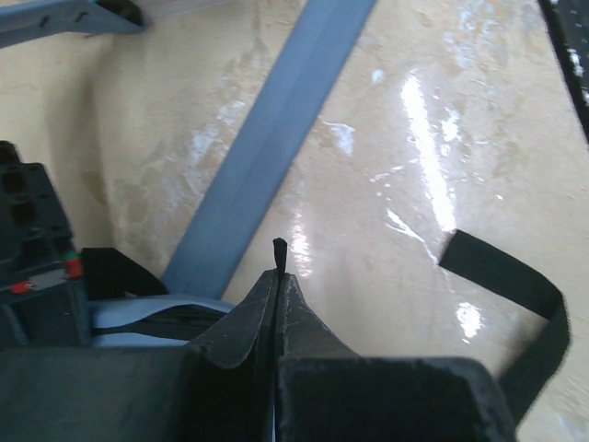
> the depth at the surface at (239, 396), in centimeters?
The distance from the camera to the surface at (239, 396) is 4.7 centimeters.
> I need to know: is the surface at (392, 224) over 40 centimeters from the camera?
Nope.
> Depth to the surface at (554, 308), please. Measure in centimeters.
The estimated depth of the surface at (554, 308) from the camera is 20.8 centimeters.
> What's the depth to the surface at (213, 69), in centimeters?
The surface at (213, 69) has a depth from the camera of 26.3 centimeters.
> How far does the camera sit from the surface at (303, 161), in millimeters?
The estimated depth of the surface at (303, 161) from the camera is 244 millimeters.
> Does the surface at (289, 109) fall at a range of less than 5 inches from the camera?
Nope.
